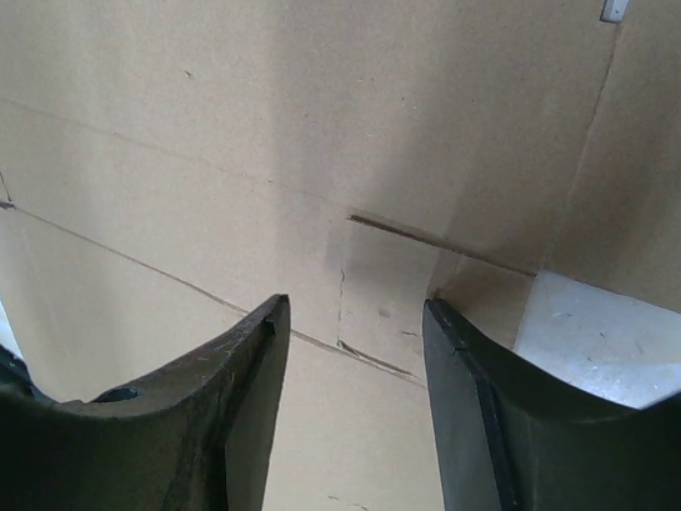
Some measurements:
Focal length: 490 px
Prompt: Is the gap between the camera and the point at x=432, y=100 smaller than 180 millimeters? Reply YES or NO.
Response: YES

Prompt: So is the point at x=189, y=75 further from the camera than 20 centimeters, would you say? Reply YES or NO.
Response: NO

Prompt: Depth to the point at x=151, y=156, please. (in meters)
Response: The depth is 0.187 meters.

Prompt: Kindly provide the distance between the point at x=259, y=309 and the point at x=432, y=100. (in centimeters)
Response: Around 6.9 centimeters.

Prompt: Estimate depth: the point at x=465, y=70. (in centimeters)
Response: It's roughly 11.3 centimeters from the lens.

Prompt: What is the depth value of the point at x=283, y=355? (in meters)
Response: Maybe 0.142 meters.

